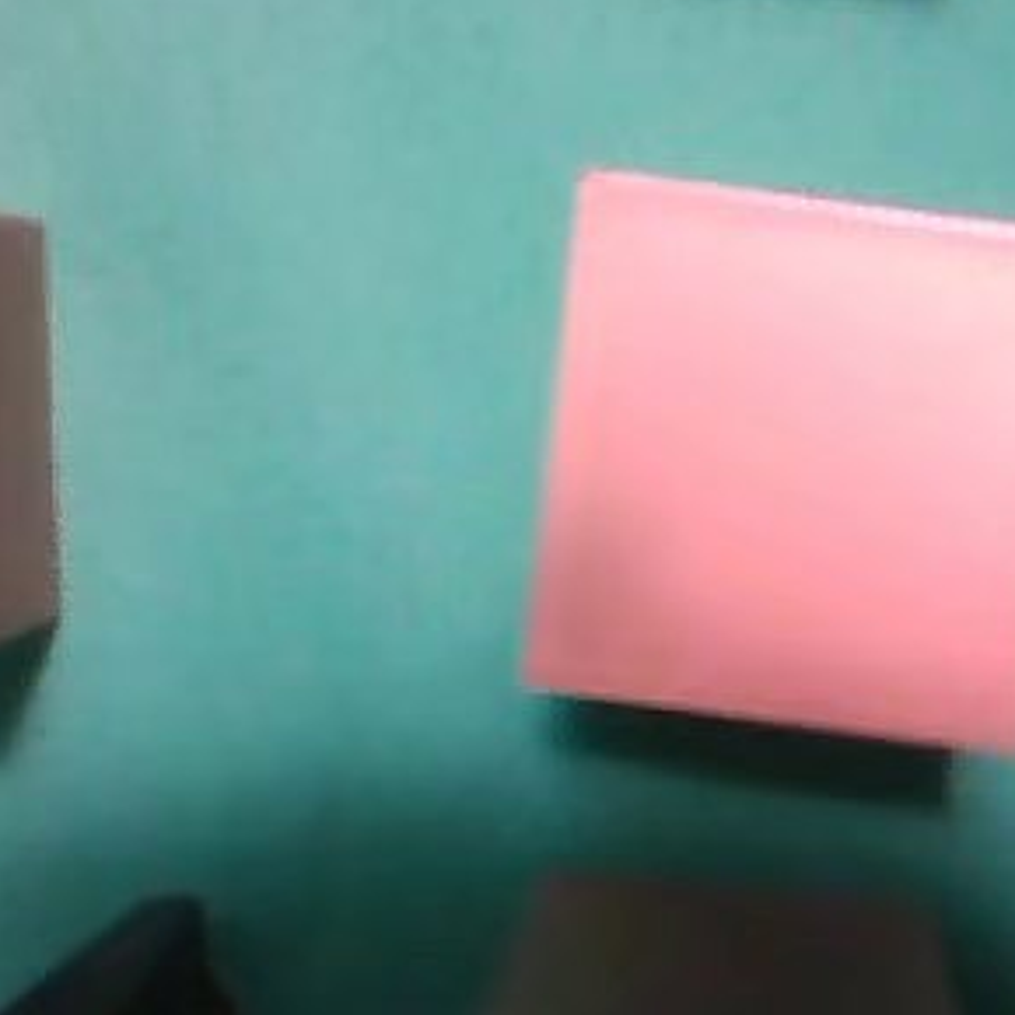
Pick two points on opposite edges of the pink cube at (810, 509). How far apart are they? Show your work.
Physical size ≈ 3.0 cm
Edge pixels: (783, 722), (849, 205)
Size in pixels = √((849 − 783)² + (722 − 205)²) = 521 px
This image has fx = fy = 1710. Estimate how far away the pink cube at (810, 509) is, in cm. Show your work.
Depth = focal length × physical size ÷ size in pixels = 1710 × 3.0 ÷ 521 = 9.8 cm
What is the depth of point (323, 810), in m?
0.132
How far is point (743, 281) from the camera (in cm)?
9.8
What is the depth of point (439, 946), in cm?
13.3
